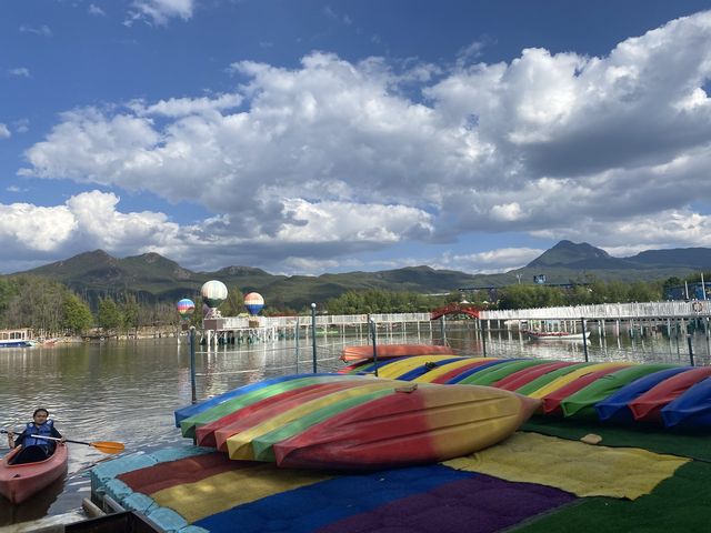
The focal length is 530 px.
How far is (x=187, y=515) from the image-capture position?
229 inches

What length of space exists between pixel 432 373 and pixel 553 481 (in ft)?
22.9

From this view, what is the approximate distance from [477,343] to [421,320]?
45.5 ft

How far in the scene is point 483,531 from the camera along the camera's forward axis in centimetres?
477

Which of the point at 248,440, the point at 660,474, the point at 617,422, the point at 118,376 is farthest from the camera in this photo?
the point at 118,376

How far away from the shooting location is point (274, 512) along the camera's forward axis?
5.71 metres

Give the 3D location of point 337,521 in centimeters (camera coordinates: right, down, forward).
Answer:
(-18, 255, 527)

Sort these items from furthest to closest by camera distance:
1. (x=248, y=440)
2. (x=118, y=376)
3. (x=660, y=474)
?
(x=118, y=376) → (x=248, y=440) → (x=660, y=474)

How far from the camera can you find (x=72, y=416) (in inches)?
669

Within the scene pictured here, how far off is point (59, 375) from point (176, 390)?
1346 cm

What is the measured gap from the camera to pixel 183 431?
902cm

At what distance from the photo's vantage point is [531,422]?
937 centimetres

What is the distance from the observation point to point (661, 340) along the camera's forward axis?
44.9 meters

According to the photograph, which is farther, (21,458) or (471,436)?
(21,458)

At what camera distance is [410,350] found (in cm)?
1741

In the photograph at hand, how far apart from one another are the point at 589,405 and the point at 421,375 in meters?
5.12

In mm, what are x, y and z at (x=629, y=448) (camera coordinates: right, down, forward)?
(3699, 2454, 7125)

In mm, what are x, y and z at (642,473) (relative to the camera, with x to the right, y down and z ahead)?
(3265, 2355, 5996)

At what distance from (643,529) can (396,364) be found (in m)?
10.5

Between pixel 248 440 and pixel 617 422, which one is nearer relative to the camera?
pixel 248 440

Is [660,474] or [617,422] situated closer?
[660,474]

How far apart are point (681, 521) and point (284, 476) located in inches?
175

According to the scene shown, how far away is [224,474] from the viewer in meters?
7.14
